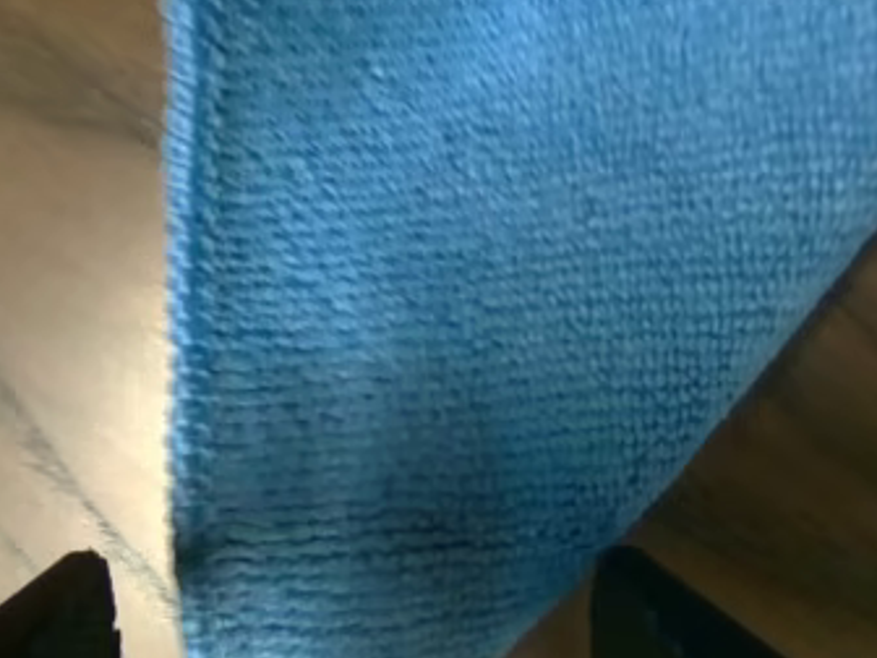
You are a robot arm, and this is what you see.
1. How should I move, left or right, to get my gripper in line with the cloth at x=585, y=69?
right
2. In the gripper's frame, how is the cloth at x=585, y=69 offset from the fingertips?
2.6 cm to the right, 5.7 cm up, 2.0 cm forward
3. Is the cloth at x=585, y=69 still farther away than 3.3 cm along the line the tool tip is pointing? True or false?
false
